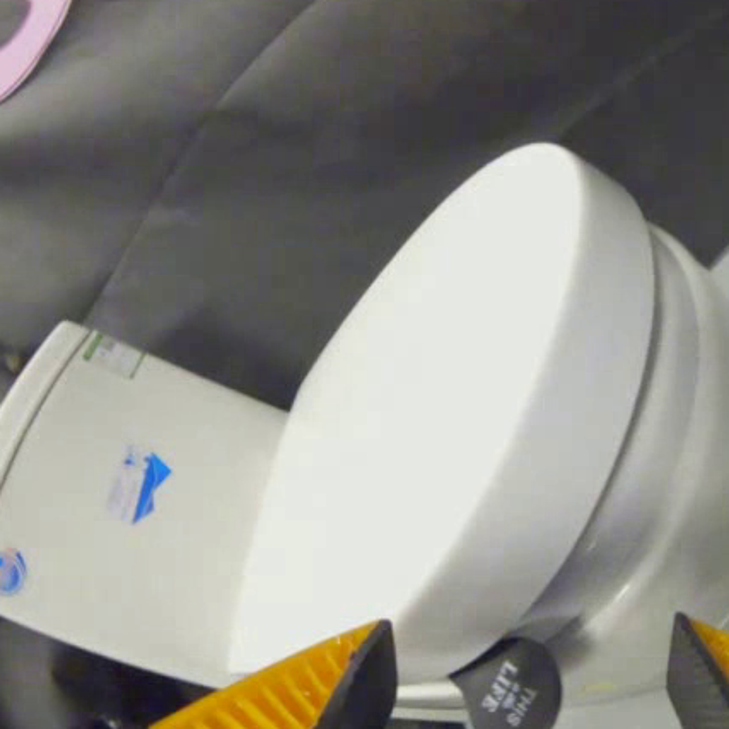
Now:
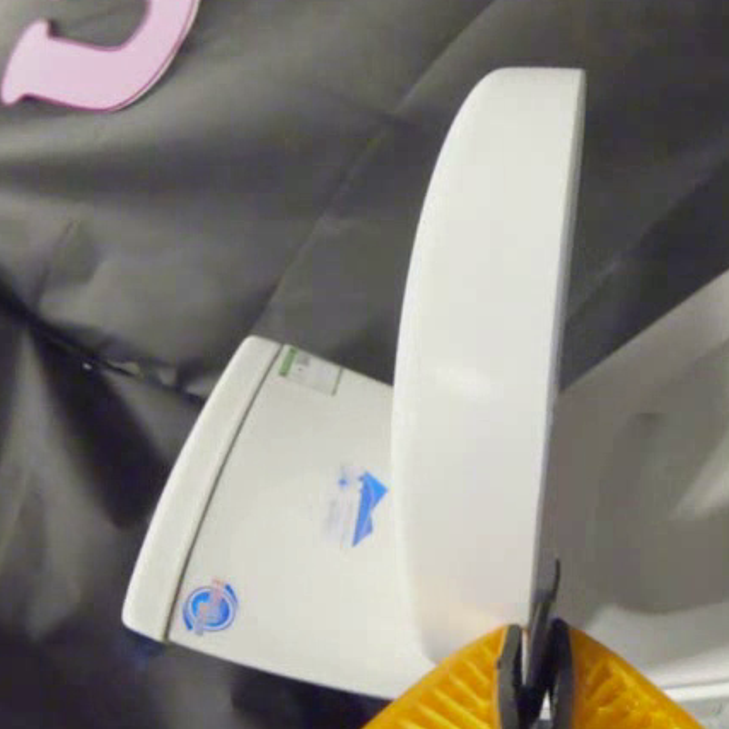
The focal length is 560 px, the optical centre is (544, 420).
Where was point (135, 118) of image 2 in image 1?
[4, 114]
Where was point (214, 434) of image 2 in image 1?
[17, 412]
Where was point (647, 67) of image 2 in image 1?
[466, 55]
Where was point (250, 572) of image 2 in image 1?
[38, 542]
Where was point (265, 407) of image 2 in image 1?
[65, 388]
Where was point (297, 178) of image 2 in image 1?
[130, 170]
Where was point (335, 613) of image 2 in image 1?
[108, 586]
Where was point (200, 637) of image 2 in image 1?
out of view
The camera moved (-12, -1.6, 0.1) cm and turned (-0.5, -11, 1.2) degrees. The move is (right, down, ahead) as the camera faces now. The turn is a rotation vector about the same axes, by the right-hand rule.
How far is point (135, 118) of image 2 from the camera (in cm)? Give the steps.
Match in image 1: (4, 114)
Lens distortion: too large to triangulate
Depth ≈ 43.4 cm
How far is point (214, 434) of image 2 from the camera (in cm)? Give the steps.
Match in image 1: (17, 412)
Lens distortion: too large to triangulate
Depth ≈ 42.1 cm
